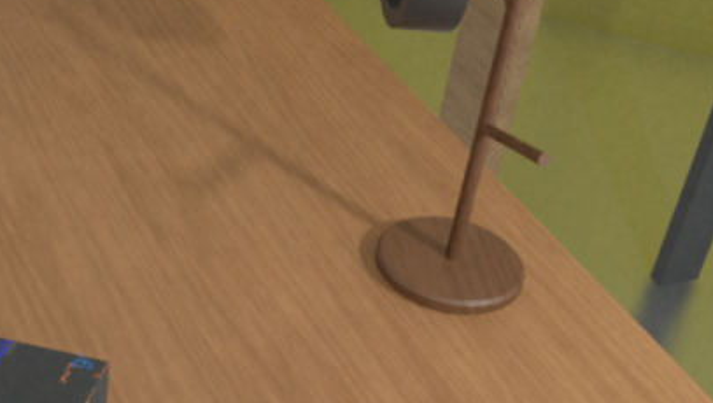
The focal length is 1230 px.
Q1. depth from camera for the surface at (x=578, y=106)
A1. 2928 mm

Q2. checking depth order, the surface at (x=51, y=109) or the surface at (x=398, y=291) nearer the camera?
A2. the surface at (x=398, y=291)

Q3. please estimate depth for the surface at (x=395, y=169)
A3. 1128 mm

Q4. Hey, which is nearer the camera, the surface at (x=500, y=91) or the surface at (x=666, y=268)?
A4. the surface at (x=500, y=91)

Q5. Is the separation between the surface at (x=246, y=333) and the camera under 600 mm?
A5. no

